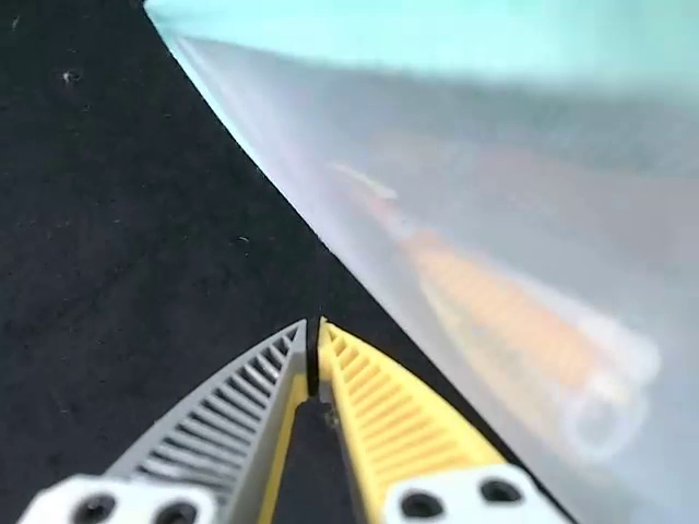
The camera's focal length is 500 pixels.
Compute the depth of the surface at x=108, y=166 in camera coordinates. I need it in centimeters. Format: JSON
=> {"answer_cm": 25.0}
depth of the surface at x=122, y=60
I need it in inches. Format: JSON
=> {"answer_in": 10.1}
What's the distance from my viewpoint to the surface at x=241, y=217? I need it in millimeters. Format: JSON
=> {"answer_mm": 240}
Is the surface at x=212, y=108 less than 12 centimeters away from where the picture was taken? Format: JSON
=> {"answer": false}
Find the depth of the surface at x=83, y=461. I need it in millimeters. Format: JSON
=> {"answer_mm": 230}
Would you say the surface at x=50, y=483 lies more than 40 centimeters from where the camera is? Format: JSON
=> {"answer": false}
